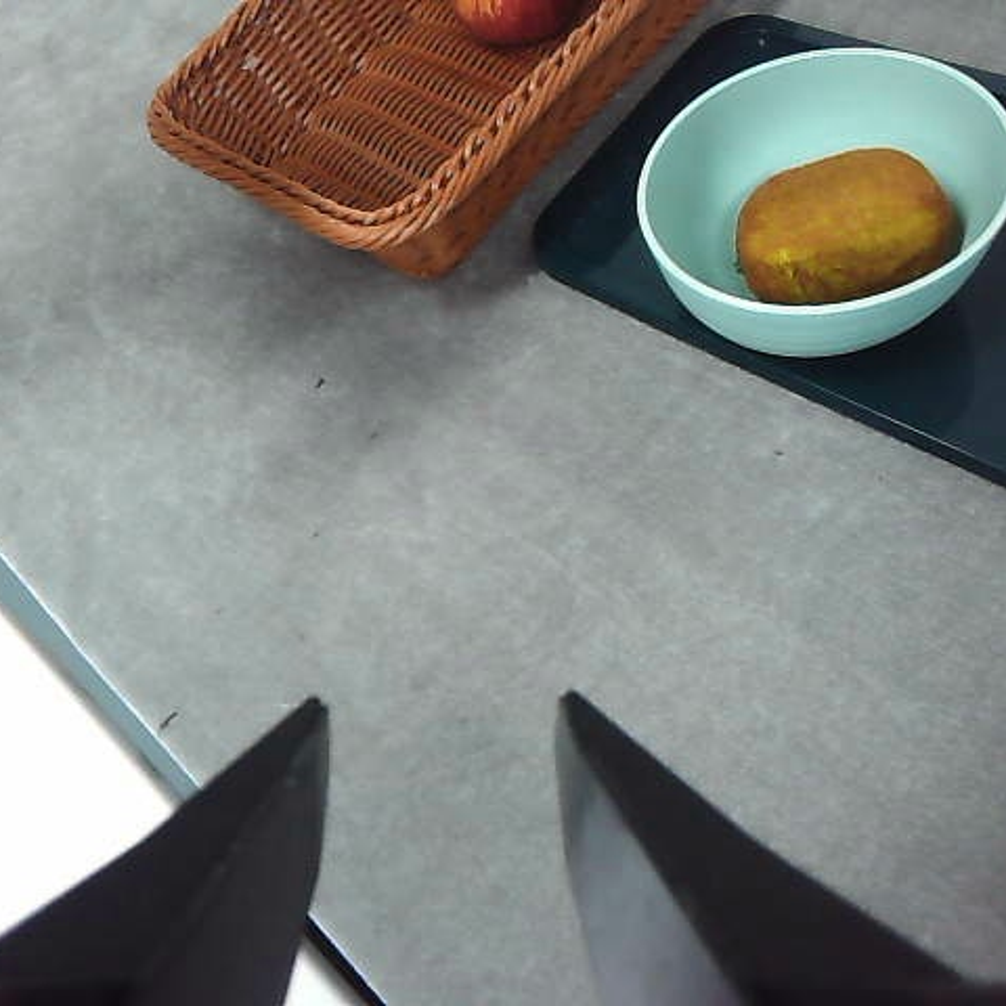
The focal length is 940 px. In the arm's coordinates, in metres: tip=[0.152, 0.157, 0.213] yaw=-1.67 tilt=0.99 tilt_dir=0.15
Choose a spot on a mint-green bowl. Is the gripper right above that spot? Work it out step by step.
Mint-green bowl: at (795, 110)
Spot straight below the gripper: (665, 943)
Gap right in the image ≈ 0.089 m
Gap up in the image ≈ 0.280 m
Image right, in the arm's axes = (cos(yaw), sin(yaw)) = (cos(-1.67), sin(-1.67)) = (-0.099, -0.995)
Image up, in the arm's axes = (-sin(yaw), cos(yaw)) = (0.995, -0.099)
Move = gap right × image right + gap up × image up = 0.089 × (-0.099, -0.995) + 0.280 × (0.995, -0.099) = (0.270, -0.116) m
Goal = tip + move = (0.152, 0.157) + (0.270, -0.116) = (0.422, 0.041) m
Distance to move = √(0.270² + (-0.116)²) = 0.294 m
Lined up (within 0.02 m)? 0.294 ≥ 0.02, so no
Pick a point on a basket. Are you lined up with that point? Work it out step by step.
Basket: at (363, 116)
Spot straight below the gripper: (665, 943)
Gap right in the image ≈ -0.103 m
Gap up in the image ≈ 0.389 m
Image right, in the arm's axes = (cos(yaw), sin(yaw)) = (cos(-1.67), sin(-1.67)) = (-0.099, -0.995)
Image up, in the arm's axes = (-sin(yaw), cos(yaw)) = (0.995, -0.099)
Move = gap right × image right + gap up × image up = -0.103 × (-0.099, -0.995) + 0.389 × (0.995, -0.099) = (0.397, 0.064) m
Goal = tip + move = (0.152, 0.157) + (0.397, 0.064) = (0.549, 0.221) m
Distance to move = √(0.397² + 0.064²) = 0.402 m
Lined up (within 0.02 m)? 0.402 ≥ 0.02, so no
